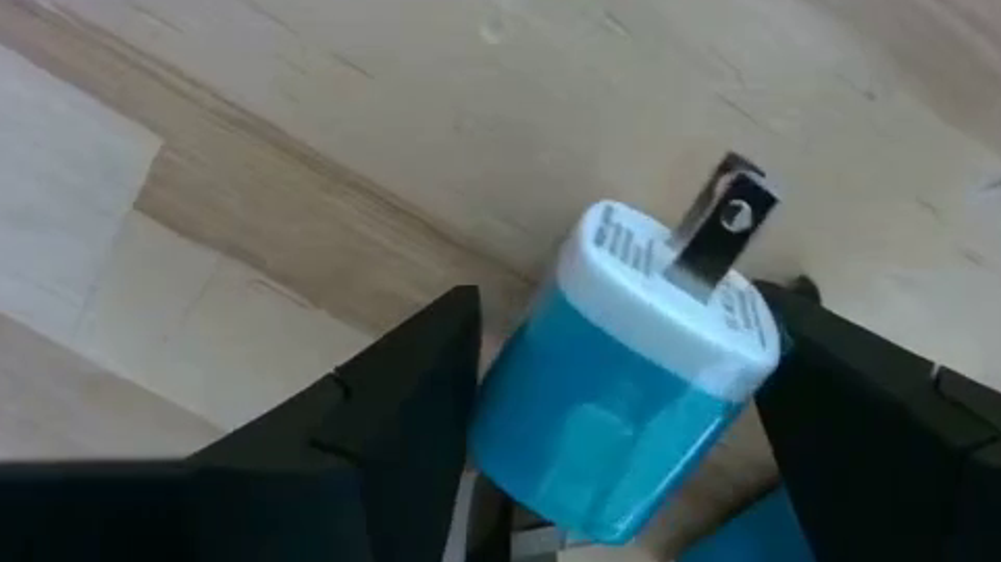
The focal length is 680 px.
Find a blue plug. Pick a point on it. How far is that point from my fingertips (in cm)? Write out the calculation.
Where the fingertips would meet: at (629, 319), depth ≈ 10.9 cm
Blue plug: at (619, 365), depth ≈ 7.8 cm
Forward = object depth − fingertip depth = 7.8 − 10.9 = -3.1 cm
Right of the fingertips ≈ -0.4 cm
Down from the fingertips ≈ 0.0 cm
Total distance = √(forward² + right² + down²) = √((-3.1)² + (-0.4)² + 0.0²) = 3.1 cm
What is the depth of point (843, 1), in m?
0.092
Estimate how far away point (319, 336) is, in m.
0.112
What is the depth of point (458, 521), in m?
0.103
